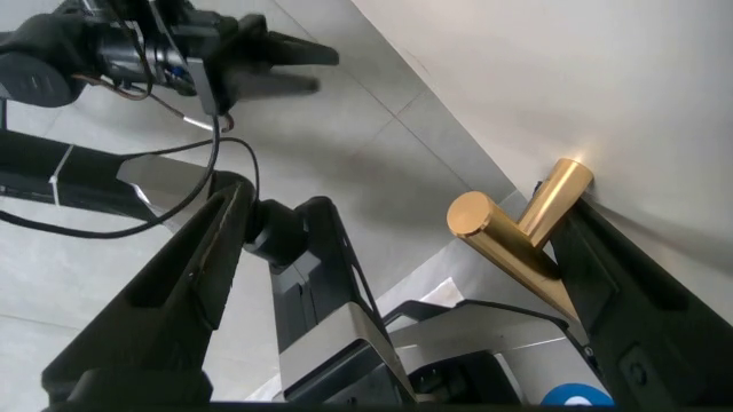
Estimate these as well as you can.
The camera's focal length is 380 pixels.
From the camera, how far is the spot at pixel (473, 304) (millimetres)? ~590 mm
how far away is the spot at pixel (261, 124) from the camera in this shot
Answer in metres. ~0.615 m
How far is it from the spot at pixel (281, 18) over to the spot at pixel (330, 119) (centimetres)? ~17.3 cm
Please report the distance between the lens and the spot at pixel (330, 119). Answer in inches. ~24.7 in
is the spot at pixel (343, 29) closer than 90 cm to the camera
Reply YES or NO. YES
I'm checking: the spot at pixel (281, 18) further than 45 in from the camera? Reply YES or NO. NO
